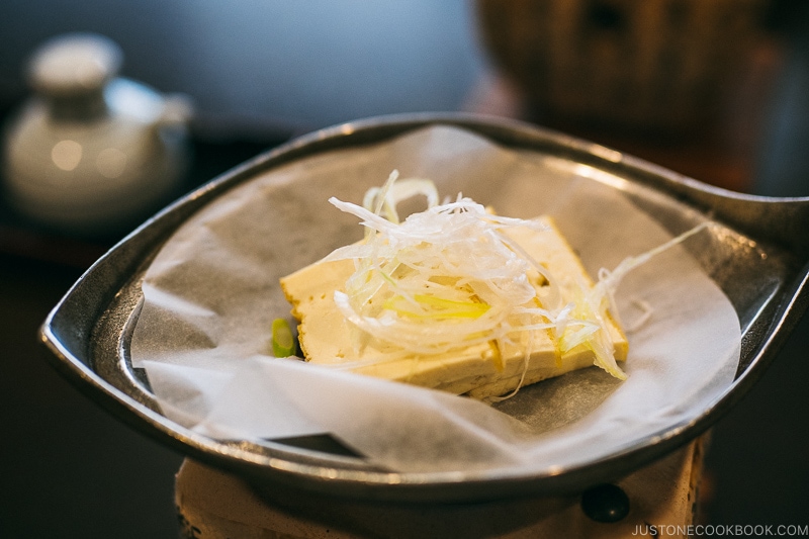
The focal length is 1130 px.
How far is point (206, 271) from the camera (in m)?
0.29
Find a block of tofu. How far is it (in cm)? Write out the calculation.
Position in the image: (457, 363)
Edges: (299, 330), (624, 336)
Apparent size = sqrt((624 - 299)^2 + (336 - 330)^2) = 325 px
Real size ≈ 7.9 cm
Distance = focal length * real size / apparent size = 1130 * 7.9 / 325 = 27.5 cm
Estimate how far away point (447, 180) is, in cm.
32.4
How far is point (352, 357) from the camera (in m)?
0.27
